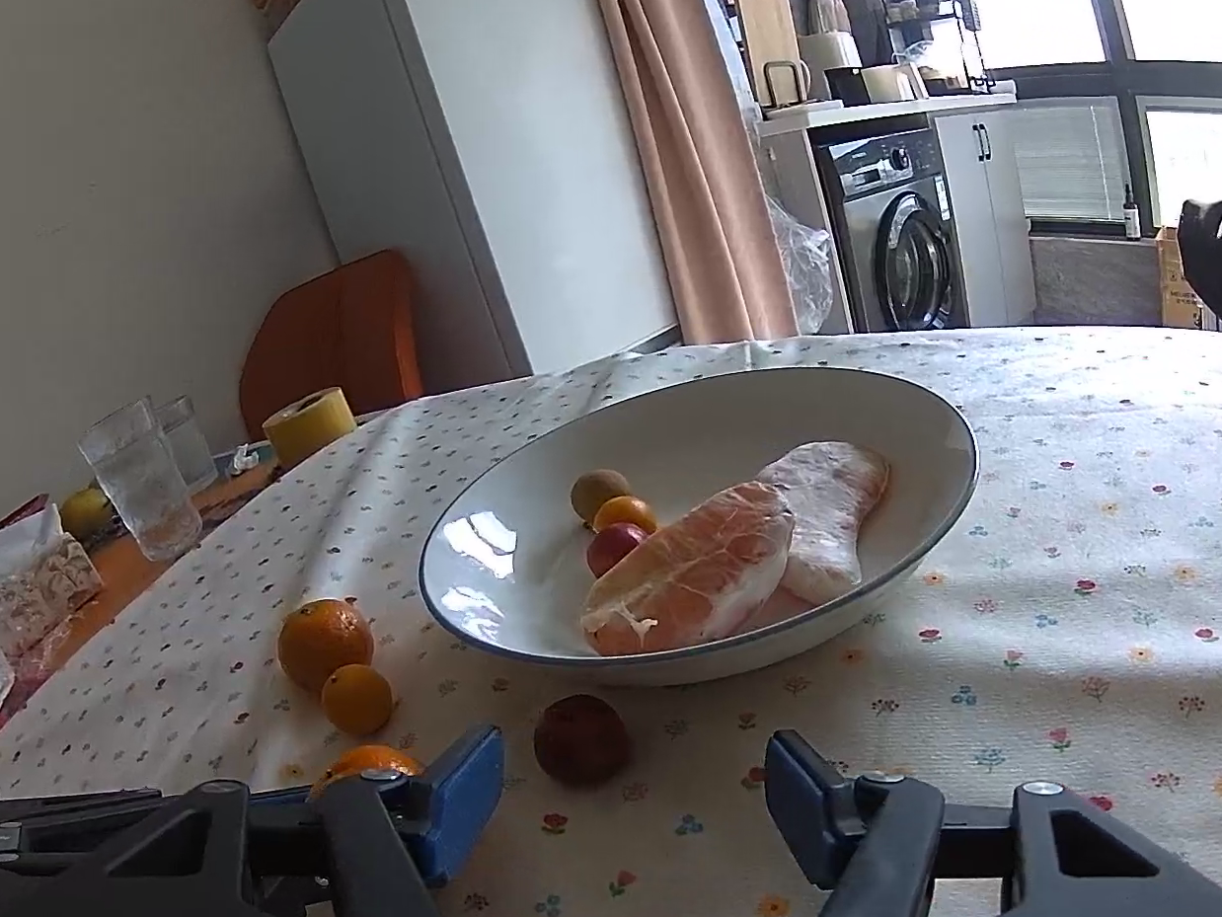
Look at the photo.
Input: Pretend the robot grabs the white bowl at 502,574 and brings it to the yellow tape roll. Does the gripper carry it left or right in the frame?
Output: Left.
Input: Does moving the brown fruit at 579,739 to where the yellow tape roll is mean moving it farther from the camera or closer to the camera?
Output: Farther.
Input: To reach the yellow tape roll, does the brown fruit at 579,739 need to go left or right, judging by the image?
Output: Left.
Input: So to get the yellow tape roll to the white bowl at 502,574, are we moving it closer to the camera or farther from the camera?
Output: Closer.
